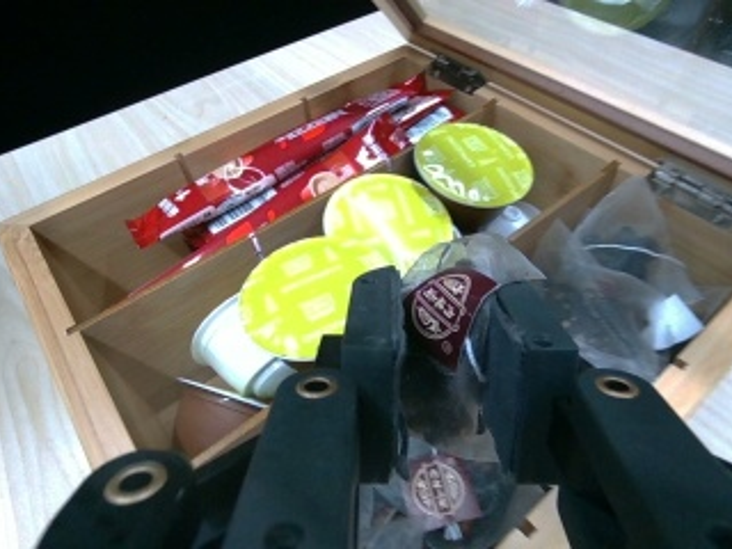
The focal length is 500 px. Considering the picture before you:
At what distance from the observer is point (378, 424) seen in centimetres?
7.7

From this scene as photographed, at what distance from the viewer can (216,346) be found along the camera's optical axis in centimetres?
19.1

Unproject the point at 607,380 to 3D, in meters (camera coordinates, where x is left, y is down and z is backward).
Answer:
(-0.035, 0.015, -0.070)

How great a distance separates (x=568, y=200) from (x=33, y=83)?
0.60m

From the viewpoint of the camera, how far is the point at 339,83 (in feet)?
0.88

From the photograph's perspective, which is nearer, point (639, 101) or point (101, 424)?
point (101, 424)

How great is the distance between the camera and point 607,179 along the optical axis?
0.20m

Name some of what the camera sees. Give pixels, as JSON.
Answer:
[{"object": "clear tea packet", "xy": [447, 314]}]

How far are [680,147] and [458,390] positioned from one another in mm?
154

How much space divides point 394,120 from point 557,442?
19.2 cm

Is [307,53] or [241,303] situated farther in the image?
[307,53]

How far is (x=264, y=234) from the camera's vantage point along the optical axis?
0.655ft

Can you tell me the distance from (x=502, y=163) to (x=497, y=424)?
0.516 feet

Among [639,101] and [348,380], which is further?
[639,101]

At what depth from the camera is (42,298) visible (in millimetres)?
185

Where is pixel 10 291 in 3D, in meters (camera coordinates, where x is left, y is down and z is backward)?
(0.202, 0.010, -0.292)

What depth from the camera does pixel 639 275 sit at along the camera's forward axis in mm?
183

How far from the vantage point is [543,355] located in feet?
0.23
